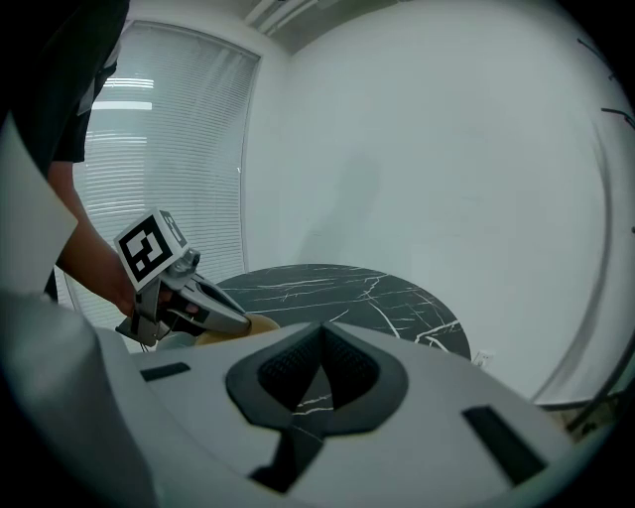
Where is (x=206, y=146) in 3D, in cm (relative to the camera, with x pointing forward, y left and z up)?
(67.6, 70.0, 63.8)

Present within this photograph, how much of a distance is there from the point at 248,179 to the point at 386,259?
3.212 ft

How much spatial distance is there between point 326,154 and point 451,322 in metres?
0.944

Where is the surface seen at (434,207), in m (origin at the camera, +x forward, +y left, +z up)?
(0.505, -0.453, 0.170)

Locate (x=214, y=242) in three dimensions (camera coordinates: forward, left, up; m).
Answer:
(0.808, 0.653, 0.047)

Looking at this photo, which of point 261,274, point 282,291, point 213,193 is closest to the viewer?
point 282,291

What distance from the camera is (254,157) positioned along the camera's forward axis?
0.895 metres

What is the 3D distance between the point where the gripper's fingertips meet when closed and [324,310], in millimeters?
296

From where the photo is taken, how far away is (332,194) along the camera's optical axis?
0.804 meters

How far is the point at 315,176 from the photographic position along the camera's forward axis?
0.860 m

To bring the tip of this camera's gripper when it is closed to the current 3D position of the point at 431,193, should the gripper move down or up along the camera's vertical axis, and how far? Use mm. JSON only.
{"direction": "up", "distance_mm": 280}

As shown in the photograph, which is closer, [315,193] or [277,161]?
[315,193]

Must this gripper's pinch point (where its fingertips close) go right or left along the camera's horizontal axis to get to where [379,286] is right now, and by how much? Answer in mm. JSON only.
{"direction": "right", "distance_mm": 225}

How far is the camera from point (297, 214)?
38.97 inches

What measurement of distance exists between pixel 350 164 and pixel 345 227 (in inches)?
13.28

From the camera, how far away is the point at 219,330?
0.154 m

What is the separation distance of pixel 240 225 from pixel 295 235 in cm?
37.7

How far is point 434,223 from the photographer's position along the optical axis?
51.3 centimetres

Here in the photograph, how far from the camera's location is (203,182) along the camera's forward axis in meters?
0.713

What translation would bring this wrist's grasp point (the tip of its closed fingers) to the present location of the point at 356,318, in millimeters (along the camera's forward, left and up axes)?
(234, -94, -115)

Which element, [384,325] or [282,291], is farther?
[282,291]

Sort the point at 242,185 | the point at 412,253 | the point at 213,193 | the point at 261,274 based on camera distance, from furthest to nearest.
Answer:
the point at 242,185, the point at 213,193, the point at 261,274, the point at 412,253

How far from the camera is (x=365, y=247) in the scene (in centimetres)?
72.3

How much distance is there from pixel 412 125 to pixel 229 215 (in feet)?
3.635

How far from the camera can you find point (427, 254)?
544 millimetres

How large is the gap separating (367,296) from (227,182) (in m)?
1.015

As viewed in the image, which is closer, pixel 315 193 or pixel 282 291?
pixel 282 291
